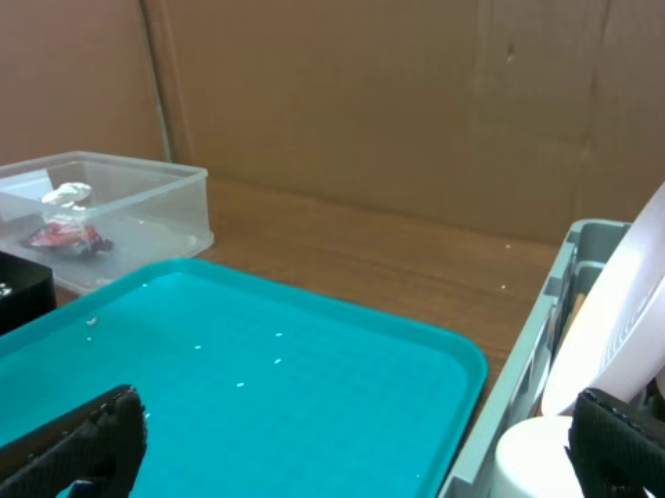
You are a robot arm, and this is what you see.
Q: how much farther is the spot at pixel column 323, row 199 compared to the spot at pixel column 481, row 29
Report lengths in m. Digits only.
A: 0.261
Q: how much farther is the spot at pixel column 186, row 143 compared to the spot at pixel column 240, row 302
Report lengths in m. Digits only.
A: 0.495
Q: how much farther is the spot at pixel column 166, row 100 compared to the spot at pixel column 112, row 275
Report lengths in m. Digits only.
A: 0.456
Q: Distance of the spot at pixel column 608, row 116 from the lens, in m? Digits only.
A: 0.500
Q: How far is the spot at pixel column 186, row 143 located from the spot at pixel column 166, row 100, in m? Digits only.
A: 0.098
